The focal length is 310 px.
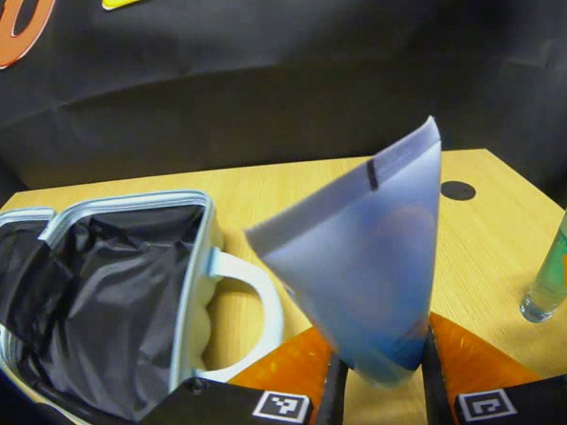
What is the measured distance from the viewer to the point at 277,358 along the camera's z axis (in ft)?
0.356

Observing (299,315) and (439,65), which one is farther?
(439,65)

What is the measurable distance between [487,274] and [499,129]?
1.187 ft

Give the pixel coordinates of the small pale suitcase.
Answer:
(96,297)

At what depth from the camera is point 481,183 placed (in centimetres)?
36.0

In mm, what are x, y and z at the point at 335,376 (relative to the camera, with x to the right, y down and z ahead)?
(13, 66, 93)

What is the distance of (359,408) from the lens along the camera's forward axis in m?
0.168

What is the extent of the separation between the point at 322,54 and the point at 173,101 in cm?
23.7

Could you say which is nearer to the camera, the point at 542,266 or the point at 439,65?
the point at 542,266

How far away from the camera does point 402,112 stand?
42.4 centimetres

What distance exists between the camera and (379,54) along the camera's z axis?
367 mm

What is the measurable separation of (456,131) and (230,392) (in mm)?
521

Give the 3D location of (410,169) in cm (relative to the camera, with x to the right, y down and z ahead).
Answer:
(2.7, -1.1, 6.0)

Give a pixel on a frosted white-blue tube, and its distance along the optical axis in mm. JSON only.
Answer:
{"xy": [365, 258], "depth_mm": 65}

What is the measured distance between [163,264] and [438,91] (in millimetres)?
466

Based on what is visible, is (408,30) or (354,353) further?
(408,30)

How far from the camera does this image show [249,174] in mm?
481

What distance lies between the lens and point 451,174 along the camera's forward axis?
39.5cm

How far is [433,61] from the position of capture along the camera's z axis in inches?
14.30
